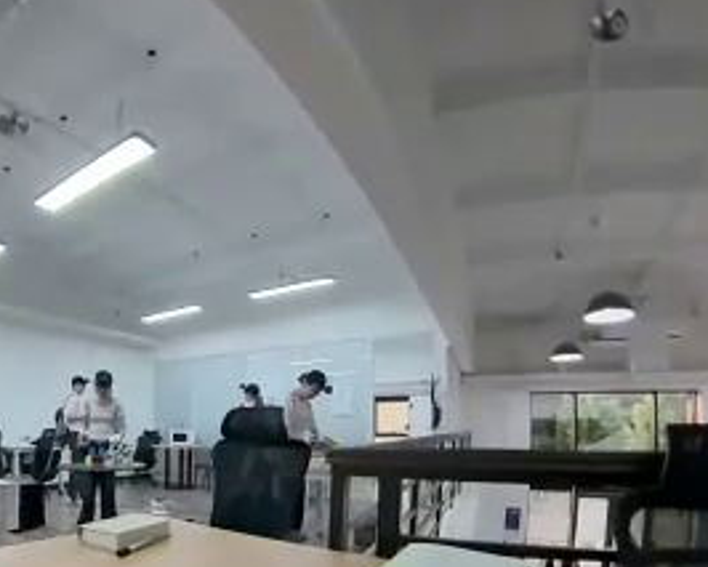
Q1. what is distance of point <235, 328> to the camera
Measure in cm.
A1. About 629.7 cm.

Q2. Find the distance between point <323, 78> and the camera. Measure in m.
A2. About 1.334 m.

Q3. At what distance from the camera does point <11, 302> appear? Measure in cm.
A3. About 449.0 cm.

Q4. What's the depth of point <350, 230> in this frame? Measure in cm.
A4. About 555.5 cm.

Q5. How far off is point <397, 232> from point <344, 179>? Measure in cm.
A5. About 229.6 cm.

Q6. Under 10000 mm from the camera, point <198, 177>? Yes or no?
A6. Yes.

